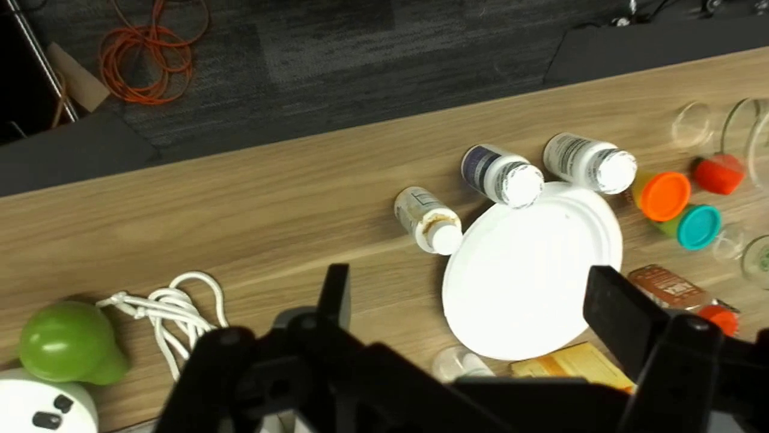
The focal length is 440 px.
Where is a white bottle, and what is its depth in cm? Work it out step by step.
Location: (431, 223)
Edge pixels: (413, 236), (444, 205)
Span in the image = sqrt((444 - 413)^2 + (236 - 205)^2) = 44 px
Actual span ≈ 3.8 cm
Depth = focal length * actual span / span in the image = 440 * 3.8 / 44 = 38.0 cm
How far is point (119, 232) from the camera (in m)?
0.40
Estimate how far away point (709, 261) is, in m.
0.57
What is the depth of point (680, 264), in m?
0.56
